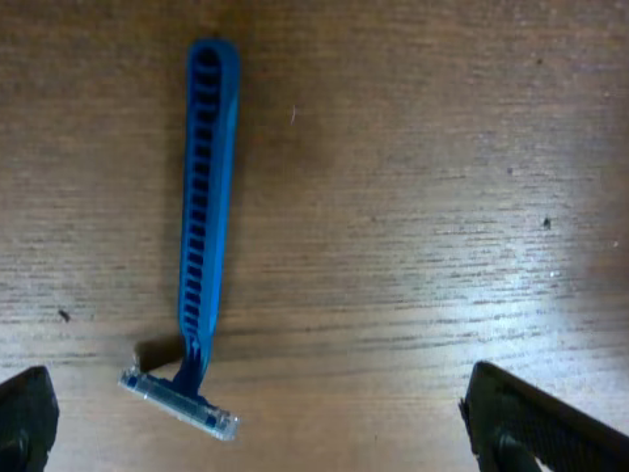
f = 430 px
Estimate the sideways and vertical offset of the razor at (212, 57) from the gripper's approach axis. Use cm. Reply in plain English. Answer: In gripper coordinates, pointing the fingers straight at the razor at (212, 57) calls for a shift of 1.1cm left and 6.6cm up.
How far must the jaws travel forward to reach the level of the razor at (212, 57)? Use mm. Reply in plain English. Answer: Measured along the approach axis, the fingertips are short of the razor at (212, 57) by 37mm.
